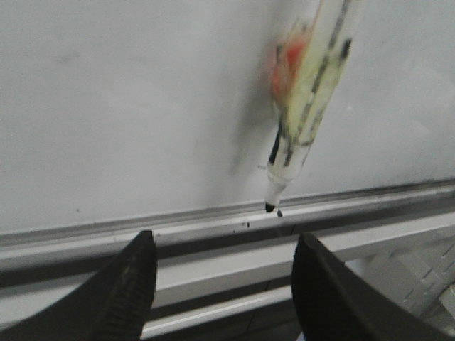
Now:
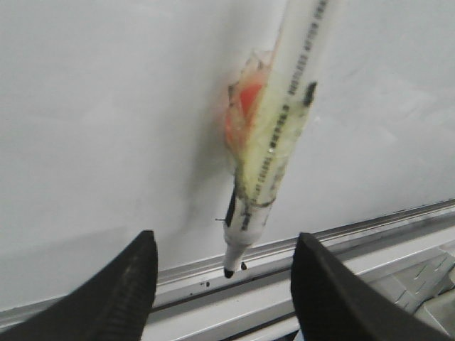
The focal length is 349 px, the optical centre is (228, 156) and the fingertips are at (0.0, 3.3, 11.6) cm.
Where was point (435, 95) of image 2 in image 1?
out of view
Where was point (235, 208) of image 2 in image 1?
[279, 148]
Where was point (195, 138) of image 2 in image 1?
[246, 91]
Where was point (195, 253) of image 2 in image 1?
[239, 195]
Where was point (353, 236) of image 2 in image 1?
[382, 198]
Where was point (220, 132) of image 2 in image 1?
[267, 86]
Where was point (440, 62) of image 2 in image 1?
out of view
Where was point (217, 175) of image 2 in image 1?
[261, 126]
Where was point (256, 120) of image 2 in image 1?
[300, 71]
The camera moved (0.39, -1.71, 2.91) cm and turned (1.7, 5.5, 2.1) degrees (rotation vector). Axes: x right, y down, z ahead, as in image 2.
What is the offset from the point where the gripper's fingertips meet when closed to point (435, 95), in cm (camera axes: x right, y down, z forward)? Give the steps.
Same point in image 1: out of view, so can't triangulate
Depth ≈ 17.8 cm
Right of the camera ≈ 10.4 cm
Down from the camera ≈ -3.1 cm
Offset = (right, down, depth) - fingertips = (10.4, -3.1, 17.8) - (0.0, 3.3, 11.6) = (10.4, -6.4, 6.2) cm
Between the fingers? no
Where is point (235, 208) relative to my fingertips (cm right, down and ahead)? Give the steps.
Same point in image 1: (279, 148)
Lens distortion: small
With the camera's turn undone = (279, 148) rotated by (-1.7, -5.5, -2.1) degrees = (245, 157)
Parallax in y = 157 - 208 = -51 px
Pixels from centre = 157 - 156 = 1 px
Depth = (focal length × move down - pixels from centre × move ahead) / parallax = (349 × (-1.71) - 1 × 2.91) / (-51) = (-596.79 - 2.91) / (-51) = -599.7 / (-51) = 11.8 cm
Right of the camera = (x - centre x) × depth / focal length = (235 - 228) × 11.8 / 349 = 0.2 cm
Down from the camera = (y - centre y) × depth / focal length = (208 - 156) × 11.8 / 349 = 1.8 cm
Offset = (right, down, depth) - fingertips = (0.2, 1.8, 11.8) - (0.0, 3.3, 11.6) = (0.2, -1.5, 0.2) cm
Between the fingers? maybe
